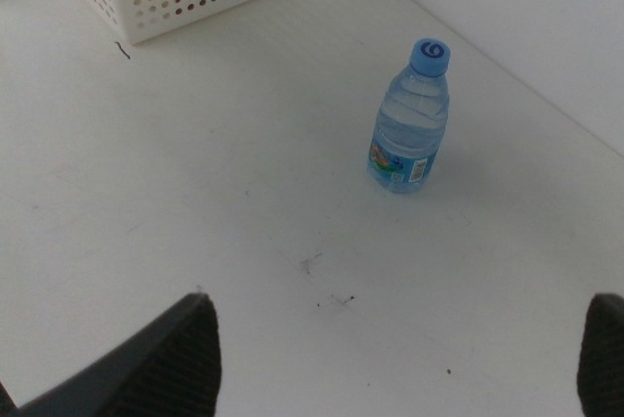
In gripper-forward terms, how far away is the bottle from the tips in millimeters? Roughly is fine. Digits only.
396
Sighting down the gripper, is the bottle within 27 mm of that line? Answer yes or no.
no
